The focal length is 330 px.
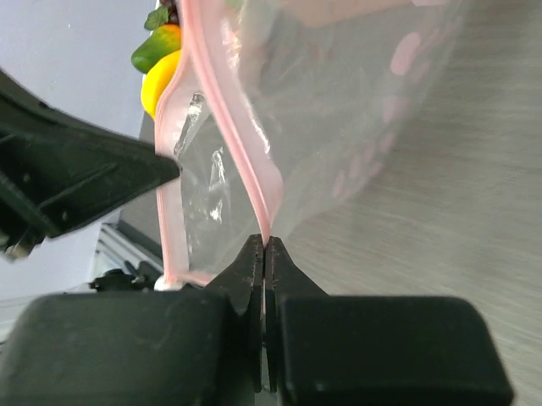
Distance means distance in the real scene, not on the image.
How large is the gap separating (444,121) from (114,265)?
2.449 ft

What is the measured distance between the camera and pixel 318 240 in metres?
0.45

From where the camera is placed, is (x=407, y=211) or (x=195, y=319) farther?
(x=407, y=211)

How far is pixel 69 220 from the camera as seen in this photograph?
0.659 ft

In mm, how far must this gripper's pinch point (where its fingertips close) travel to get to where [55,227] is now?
133

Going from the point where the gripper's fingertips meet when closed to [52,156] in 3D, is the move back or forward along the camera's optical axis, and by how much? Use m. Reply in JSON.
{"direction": "forward", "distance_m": 0.033}

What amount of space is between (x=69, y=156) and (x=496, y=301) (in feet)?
1.26

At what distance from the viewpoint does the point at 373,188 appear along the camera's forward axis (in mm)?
412

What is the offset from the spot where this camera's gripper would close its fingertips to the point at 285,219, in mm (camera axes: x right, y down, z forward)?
(22, 7, 333)

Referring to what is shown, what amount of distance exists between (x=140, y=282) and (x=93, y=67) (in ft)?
1.58

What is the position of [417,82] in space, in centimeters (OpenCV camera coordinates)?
(17.2, -14.2, 38.8)

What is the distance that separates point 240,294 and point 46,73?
788mm

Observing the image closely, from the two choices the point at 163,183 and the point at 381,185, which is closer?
the point at 163,183

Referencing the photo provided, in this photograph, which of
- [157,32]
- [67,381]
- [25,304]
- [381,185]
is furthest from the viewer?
[25,304]

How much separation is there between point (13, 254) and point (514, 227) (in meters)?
0.40

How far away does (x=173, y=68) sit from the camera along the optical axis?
0.55 meters

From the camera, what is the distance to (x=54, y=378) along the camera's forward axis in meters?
0.03

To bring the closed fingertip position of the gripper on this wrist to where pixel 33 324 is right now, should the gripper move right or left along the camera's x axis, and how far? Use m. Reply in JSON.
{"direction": "left", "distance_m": 0.021}

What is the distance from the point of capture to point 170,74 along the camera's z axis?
1.784ft

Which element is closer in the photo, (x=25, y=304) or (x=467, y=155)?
(x=467, y=155)

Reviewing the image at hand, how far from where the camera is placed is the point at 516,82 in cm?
32.9

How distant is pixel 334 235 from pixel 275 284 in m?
0.36

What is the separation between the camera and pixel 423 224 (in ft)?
1.22

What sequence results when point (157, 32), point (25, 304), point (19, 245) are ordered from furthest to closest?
point (25, 304), point (157, 32), point (19, 245)

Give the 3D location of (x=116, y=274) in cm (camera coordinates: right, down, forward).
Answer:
(-27.1, 12.5, 57.4)

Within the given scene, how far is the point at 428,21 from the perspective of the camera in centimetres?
38.2

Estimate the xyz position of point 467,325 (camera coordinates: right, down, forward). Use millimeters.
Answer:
(20, 12, 33)
